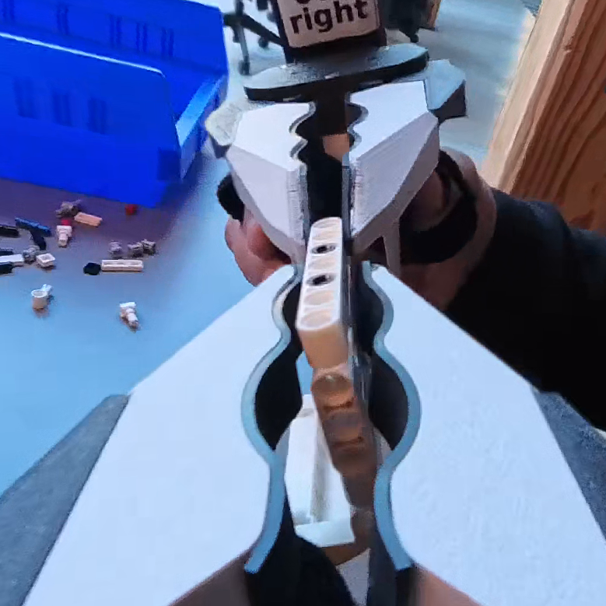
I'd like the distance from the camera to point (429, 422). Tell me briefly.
8.9 cm.
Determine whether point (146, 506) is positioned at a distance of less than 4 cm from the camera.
No.
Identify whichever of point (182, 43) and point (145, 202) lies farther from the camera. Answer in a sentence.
The farther one is point (182, 43).
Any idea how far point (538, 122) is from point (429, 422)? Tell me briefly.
~75.0 cm
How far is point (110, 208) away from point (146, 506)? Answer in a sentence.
The distance is about 41.5 cm.
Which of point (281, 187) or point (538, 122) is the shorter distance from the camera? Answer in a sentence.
It looks like point (281, 187) is nearer.
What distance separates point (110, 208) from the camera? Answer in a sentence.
Point (110, 208) sits about 46.5 cm away.
